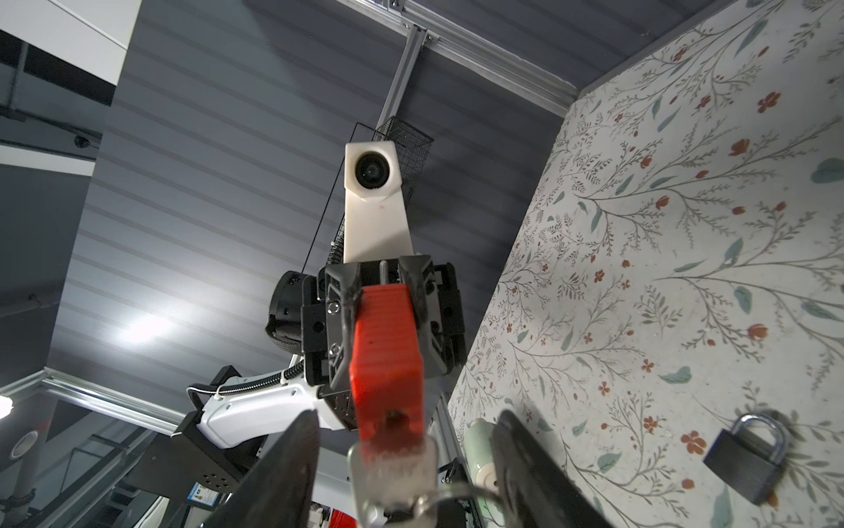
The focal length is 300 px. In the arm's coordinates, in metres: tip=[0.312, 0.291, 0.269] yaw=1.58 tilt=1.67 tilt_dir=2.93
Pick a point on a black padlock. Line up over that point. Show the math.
Black padlock: at (748, 461)
Going straight down, the gripper lands: below the picture
Error right in the picture ≈ 0.010 m
Error up in the picture ≈ 0.080 m
Picture right, in the arm's axes = (cos(yaw), sin(yaw)) = (cos(1.58), sin(1.58)) = (-0.009, 1.000)
Picture up, in the arm's axes = (-sin(yaw), cos(yaw)) = (-1.000, -0.009)
Move = error right × picture right + error up × picture up = 0.010 × (-0.009, 1.000) + 0.080 × (-1.000, -0.009) = (-0.080, 0.009) m
New position = tip + move = (0.312, 0.291) + (-0.080, 0.009) = (0.232, 0.300) m
Length of the move = √((-0.080)² + 0.009²) = 0.081 m
Lined up to begin with (within 0.02 m)? 0.081 ≥ 0.02, so no
